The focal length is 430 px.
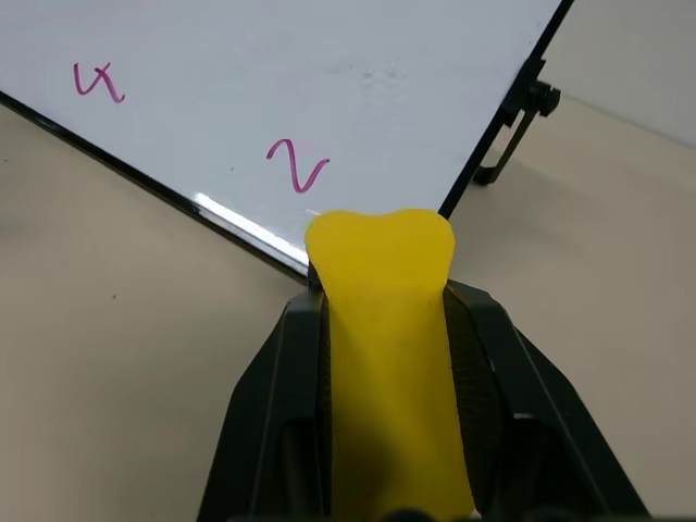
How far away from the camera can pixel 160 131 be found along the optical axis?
0.205 m

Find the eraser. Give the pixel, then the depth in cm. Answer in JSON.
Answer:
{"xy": [385, 326], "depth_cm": 9.4}

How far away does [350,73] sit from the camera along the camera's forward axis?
0.207 meters

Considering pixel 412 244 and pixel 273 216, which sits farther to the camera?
pixel 273 216

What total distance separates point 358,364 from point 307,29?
18.7 cm

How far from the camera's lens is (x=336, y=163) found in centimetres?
19.4

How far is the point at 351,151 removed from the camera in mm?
196

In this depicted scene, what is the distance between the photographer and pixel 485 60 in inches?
8.00

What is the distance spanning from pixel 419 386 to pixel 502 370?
0.025 m

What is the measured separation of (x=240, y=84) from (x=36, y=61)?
0.370 feet

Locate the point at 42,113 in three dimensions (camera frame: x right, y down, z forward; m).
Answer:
(-0.150, -0.074, 0.213)

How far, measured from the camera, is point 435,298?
3.82 inches

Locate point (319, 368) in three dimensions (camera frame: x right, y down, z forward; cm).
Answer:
(-0.4, 1.7, 6.9)

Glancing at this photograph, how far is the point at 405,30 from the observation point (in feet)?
0.693

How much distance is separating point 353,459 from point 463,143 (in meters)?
0.152

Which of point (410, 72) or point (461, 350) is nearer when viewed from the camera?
point (461, 350)

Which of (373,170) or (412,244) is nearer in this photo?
(412,244)

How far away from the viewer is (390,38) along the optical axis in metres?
0.211
